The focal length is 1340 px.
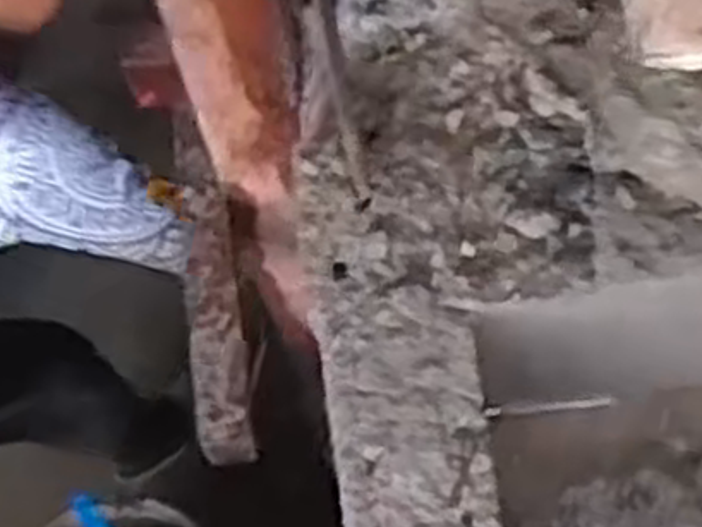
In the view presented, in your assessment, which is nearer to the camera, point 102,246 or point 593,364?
point 593,364

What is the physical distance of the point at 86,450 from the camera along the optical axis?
2121mm

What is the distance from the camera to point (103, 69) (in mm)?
1768

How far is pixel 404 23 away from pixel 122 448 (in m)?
1.372

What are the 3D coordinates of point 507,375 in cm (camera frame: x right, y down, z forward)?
(12.2, 8.7, 104.2)

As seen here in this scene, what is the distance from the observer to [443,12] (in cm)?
91.5

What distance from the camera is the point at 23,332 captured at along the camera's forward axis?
78.85 inches

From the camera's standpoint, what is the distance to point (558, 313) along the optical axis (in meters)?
0.873

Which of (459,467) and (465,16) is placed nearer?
(459,467)

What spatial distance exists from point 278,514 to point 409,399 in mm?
1344

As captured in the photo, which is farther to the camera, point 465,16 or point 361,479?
point 465,16

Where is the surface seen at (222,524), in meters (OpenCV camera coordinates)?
(-0.199, 0.406, 2.107)

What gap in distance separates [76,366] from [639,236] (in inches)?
54.37

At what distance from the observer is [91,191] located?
144.4 centimetres

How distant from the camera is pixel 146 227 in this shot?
148.4cm

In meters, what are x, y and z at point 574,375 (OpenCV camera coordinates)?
(0.170, 0.085, 1.018)

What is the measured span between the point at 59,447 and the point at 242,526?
30.7cm

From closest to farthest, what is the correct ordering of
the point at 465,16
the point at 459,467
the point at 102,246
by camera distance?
the point at 459,467 → the point at 465,16 → the point at 102,246

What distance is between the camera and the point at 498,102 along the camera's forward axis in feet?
2.935

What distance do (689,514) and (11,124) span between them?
0.788 m

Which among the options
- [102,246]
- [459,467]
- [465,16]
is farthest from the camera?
[102,246]

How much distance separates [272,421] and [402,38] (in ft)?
4.068

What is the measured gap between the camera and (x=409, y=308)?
33.08 inches
